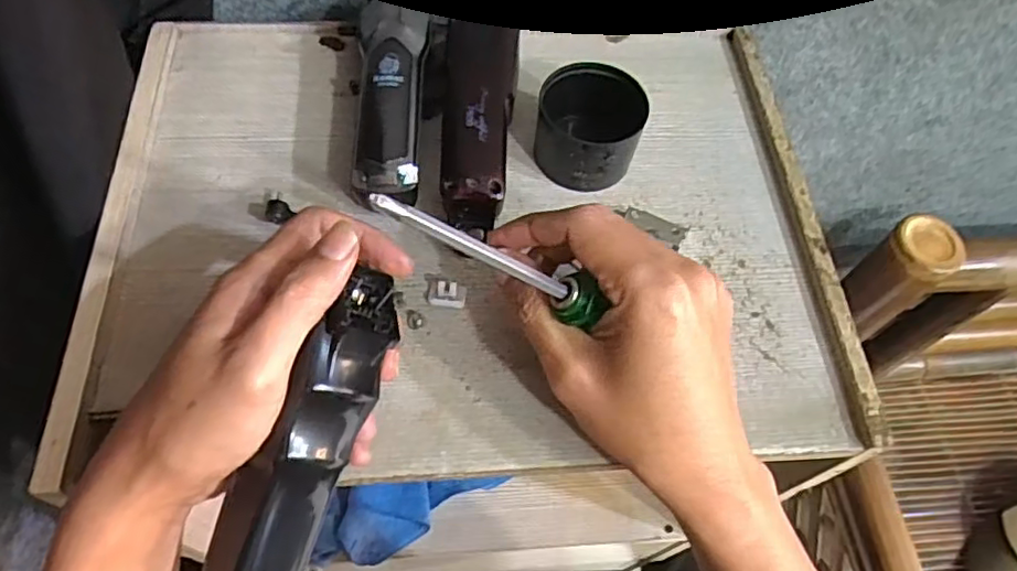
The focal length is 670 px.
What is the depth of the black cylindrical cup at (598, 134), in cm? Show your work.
Edge pixels: (591, 61), (591, 191)
Actual size: about 7.8 cm
Apparent size = 191 - 61 = 130 px
Distance = focal length * actual size / apparent size = 670 * 7.8 / 130 = 40.2 cm
